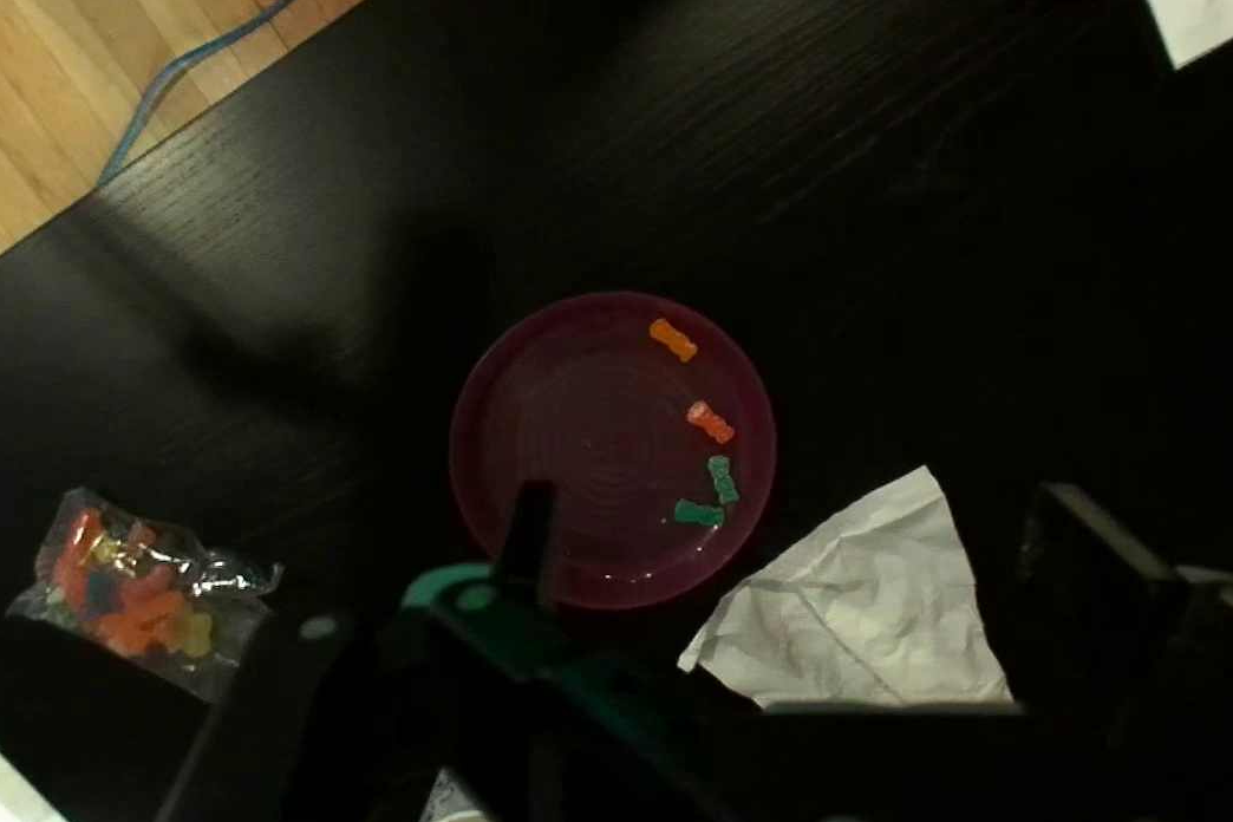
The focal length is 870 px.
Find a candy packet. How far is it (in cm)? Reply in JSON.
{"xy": [141, 588], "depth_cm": 49.4}
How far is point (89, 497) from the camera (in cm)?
49.1
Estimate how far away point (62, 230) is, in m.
0.461
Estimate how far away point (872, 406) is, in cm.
51.4
